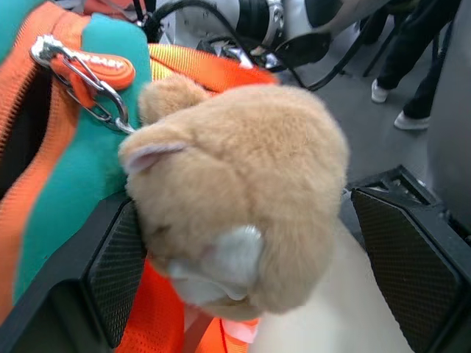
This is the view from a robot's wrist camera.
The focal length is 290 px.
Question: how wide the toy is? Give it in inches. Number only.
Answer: 2.3

